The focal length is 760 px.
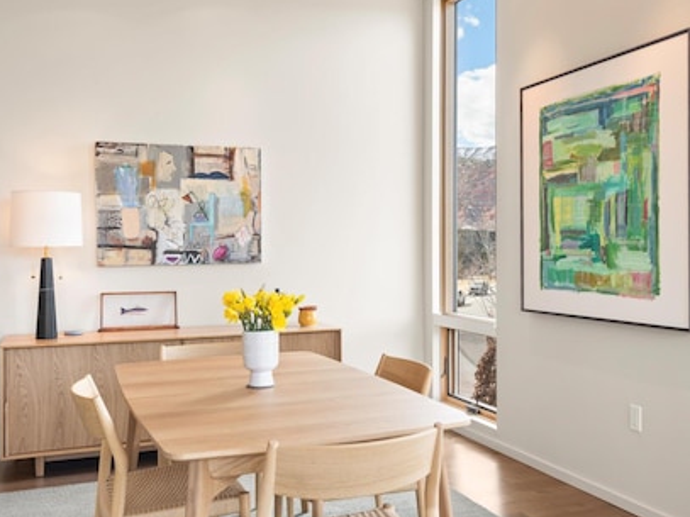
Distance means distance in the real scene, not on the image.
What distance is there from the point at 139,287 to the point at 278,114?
1414mm

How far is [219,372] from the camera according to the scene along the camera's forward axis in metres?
2.93

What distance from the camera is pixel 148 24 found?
4.71m

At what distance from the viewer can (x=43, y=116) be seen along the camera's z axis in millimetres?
4523

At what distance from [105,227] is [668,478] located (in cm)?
332

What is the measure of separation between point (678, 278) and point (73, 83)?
11.5 feet

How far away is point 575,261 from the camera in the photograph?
12.1 feet

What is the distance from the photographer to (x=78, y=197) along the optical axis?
14.0 feet

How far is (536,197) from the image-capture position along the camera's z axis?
399 centimetres

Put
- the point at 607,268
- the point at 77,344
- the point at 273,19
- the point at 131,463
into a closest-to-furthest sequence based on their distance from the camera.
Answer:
the point at 131,463, the point at 607,268, the point at 77,344, the point at 273,19

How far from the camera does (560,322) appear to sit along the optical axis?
391 centimetres

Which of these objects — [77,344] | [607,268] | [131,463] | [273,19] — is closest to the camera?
[131,463]

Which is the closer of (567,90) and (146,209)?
(567,90)

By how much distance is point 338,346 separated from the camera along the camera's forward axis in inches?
184

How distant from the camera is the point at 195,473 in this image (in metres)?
1.96

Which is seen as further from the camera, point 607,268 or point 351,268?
point 351,268

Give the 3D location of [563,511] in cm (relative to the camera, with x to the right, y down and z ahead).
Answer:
(99, 115, 345)

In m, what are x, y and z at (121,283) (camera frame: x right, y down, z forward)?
(-1.35, 0.15, 4.68)

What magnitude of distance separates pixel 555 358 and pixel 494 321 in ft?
2.48

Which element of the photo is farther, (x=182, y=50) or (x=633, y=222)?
(x=182, y=50)

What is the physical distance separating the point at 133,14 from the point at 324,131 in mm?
1386

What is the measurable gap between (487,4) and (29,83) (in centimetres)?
281

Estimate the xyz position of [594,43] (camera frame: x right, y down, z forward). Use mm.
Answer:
(1201, -1038, 3612)
